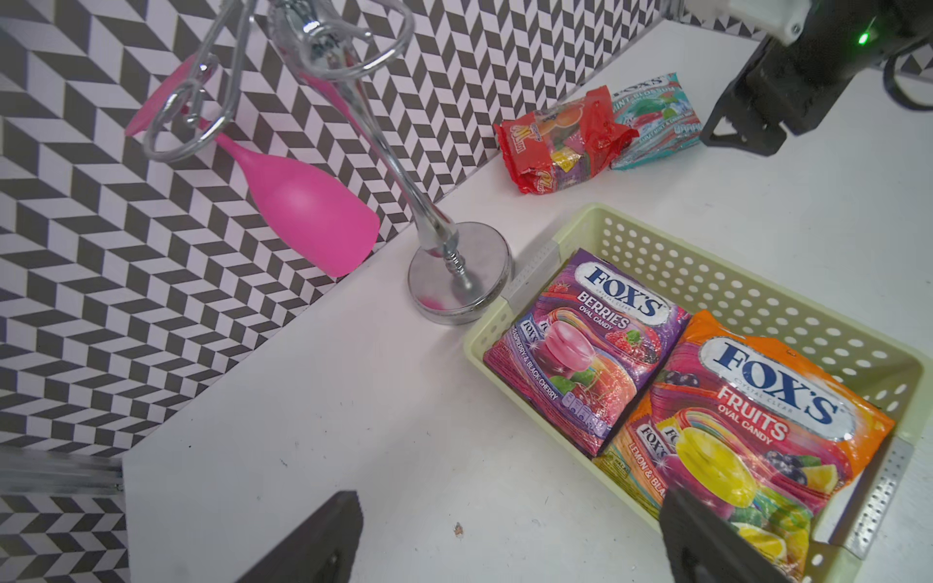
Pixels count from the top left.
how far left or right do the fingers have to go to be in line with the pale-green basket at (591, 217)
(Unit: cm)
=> 10.6 centimetres to the right
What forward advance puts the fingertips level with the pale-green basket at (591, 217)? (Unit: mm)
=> approximately 299 millimetres
